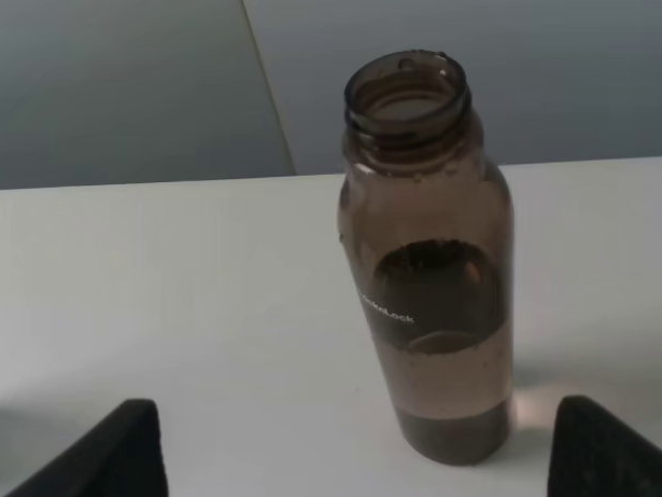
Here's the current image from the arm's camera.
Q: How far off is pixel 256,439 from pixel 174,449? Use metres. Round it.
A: ~0.05 metres
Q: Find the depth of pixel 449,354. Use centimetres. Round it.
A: ~27 centimetres
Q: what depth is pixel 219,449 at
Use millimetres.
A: ~384 millimetres
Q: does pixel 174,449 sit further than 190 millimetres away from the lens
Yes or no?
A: Yes
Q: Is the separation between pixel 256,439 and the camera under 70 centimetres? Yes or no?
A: Yes
